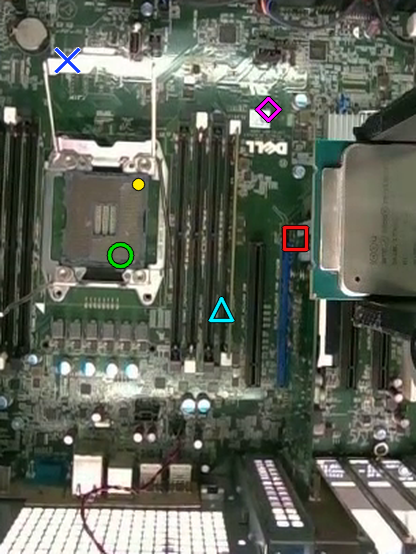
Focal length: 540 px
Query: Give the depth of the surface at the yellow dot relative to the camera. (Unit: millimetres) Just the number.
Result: 334
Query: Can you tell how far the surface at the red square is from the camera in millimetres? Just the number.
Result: 337
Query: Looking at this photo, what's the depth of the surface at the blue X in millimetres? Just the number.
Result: 281
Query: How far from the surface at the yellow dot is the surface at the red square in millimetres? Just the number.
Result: 103
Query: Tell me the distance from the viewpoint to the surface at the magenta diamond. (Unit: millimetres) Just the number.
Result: 340
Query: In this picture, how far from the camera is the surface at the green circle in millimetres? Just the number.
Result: 335
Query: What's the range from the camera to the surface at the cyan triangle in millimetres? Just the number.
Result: 339
